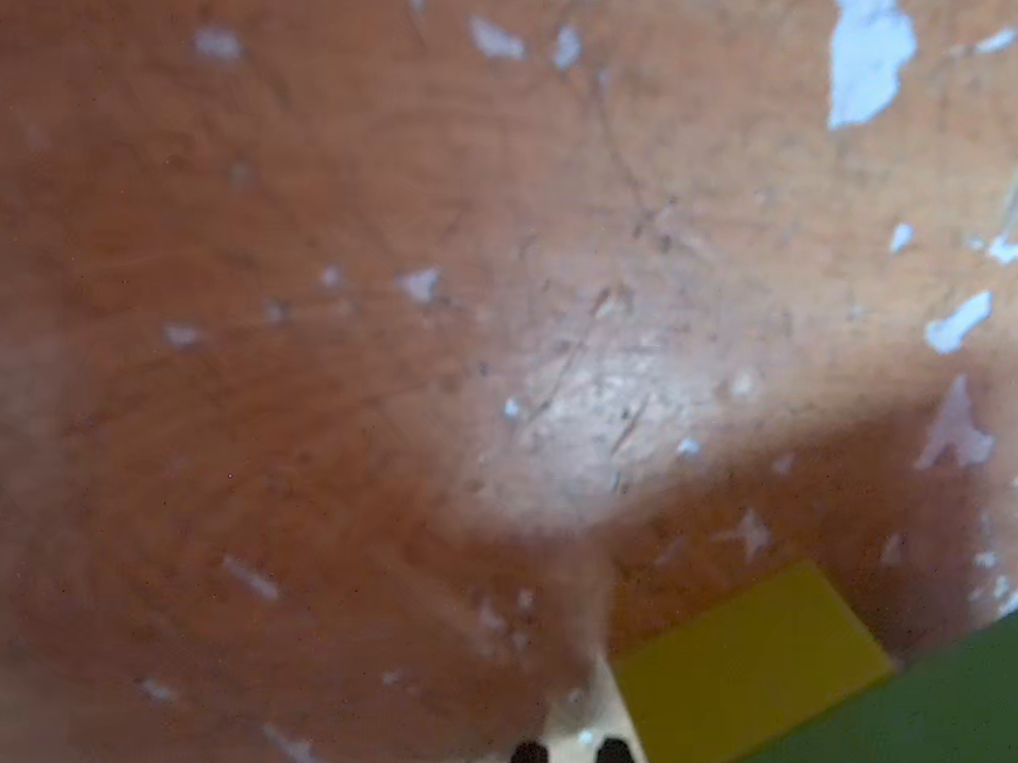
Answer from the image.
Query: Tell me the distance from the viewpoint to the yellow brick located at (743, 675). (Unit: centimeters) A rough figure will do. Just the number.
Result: 9
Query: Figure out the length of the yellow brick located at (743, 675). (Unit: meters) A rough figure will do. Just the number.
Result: 0.03
